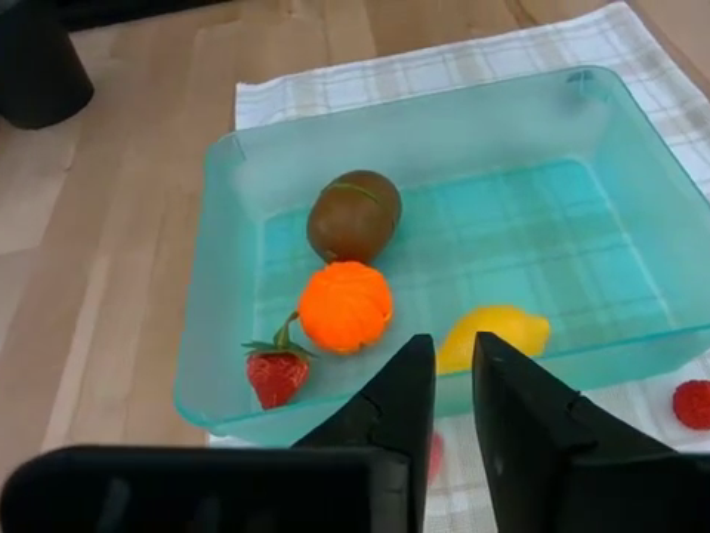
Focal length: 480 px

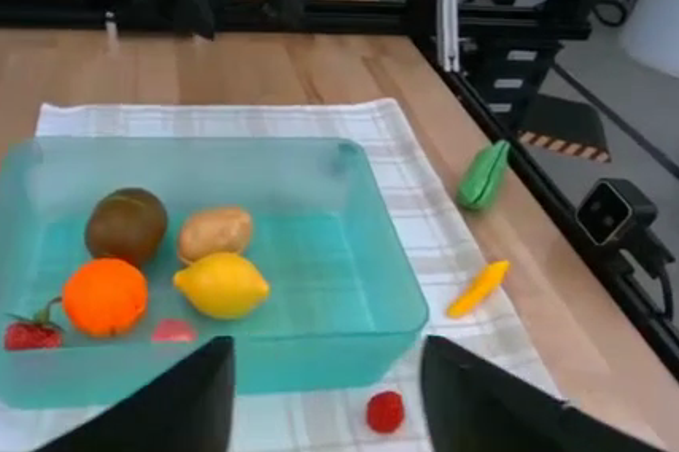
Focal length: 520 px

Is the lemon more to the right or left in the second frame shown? Left.
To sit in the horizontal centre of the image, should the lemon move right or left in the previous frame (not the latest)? Left.
